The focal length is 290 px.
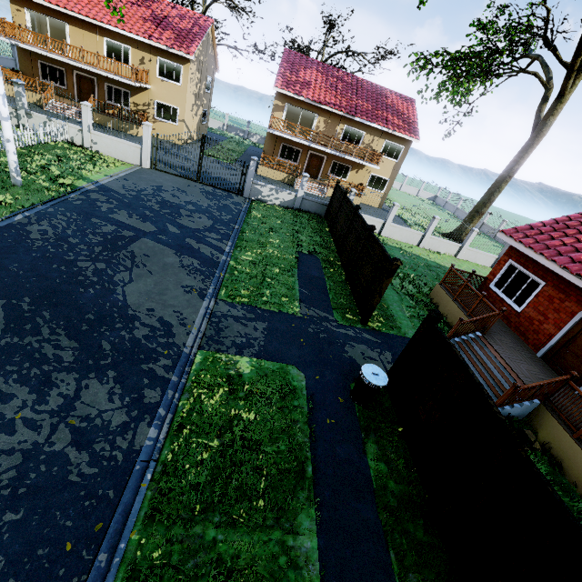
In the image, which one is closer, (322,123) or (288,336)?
(288,336)

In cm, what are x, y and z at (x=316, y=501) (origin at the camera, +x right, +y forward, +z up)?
(44, 507, -367)

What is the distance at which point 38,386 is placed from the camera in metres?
5.41

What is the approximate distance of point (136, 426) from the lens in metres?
5.35

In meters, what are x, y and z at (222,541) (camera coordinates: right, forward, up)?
(-1.02, 4.31, -3.71)

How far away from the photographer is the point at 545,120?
70.3ft

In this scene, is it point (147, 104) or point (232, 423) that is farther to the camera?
point (147, 104)

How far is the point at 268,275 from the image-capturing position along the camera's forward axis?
11094 mm

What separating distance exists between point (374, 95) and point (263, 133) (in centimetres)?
3721

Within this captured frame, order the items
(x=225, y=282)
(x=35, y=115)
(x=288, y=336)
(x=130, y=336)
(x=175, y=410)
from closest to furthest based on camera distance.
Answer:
(x=175, y=410) → (x=130, y=336) → (x=288, y=336) → (x=225, y=282) → (x=35, y=115)

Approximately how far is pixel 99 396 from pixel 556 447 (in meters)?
10.8

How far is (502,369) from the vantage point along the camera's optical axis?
9.18 metres

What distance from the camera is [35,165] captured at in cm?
1304

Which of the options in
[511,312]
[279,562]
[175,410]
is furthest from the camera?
[511,312]

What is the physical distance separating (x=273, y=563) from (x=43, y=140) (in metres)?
20.7

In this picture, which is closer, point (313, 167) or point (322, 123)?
point (322, 123)

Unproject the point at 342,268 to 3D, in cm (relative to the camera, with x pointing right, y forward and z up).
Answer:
(240, 1362, 104)

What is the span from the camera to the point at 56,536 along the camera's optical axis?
12.8ft

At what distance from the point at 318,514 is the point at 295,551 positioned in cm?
64

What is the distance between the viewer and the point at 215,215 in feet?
49.3

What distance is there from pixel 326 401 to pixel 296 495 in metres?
2.24

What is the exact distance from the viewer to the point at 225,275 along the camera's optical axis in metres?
10.5

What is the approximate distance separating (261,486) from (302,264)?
9.27 meters
